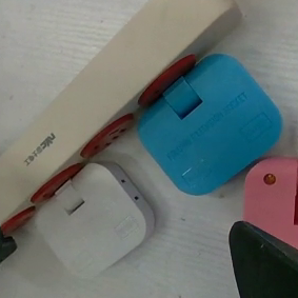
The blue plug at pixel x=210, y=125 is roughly 64 mm across.
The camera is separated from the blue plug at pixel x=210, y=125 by 212 mm.
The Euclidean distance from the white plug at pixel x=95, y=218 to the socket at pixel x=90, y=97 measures 78 mm.
